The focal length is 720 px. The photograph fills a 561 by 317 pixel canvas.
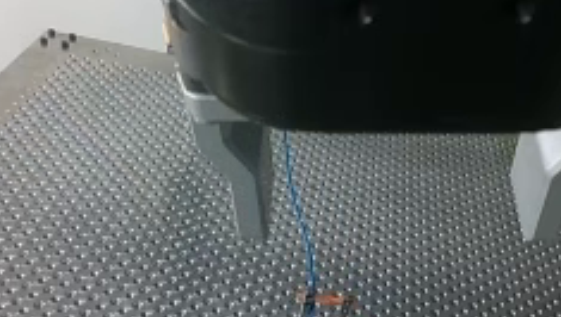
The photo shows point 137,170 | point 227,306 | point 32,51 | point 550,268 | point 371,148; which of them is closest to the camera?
point 227,306

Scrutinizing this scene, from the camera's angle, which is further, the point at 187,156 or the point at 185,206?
the point at 187,156

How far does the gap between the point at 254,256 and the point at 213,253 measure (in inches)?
1.62

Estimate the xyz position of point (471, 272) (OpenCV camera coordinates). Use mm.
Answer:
(206, 124, 764)

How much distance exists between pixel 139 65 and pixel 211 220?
1.201ft

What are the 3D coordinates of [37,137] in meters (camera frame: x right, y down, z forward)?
(-0.282, -0.024, 0.878)

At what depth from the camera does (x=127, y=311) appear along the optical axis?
663 mm

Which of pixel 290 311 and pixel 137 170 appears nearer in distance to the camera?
pixel 290 311

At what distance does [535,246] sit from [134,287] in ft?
1.476

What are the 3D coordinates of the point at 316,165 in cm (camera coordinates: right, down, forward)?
(4.5, 0.9, 90.4)

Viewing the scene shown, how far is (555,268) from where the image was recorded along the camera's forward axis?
786 mm

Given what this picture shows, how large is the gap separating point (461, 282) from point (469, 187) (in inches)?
7.47

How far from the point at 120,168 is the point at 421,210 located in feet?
1.156

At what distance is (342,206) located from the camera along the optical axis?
2.745ft

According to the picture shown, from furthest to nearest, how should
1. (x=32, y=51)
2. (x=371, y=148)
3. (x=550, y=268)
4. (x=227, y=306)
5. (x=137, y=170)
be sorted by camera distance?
(x=32, y=51) > (x=371, y=148) > (x=137, y=170) > (x=550, y=268) > (x=227, y=306)

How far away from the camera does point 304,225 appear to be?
0.792 metres

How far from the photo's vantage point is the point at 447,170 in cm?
93.3

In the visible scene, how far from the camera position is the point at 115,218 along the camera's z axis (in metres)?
0.771

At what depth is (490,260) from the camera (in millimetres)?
784

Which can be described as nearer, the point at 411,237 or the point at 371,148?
the point at 411,237

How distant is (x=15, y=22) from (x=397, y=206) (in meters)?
1.125

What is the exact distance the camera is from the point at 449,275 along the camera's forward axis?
755 millimetres

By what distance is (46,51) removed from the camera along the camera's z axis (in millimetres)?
1064
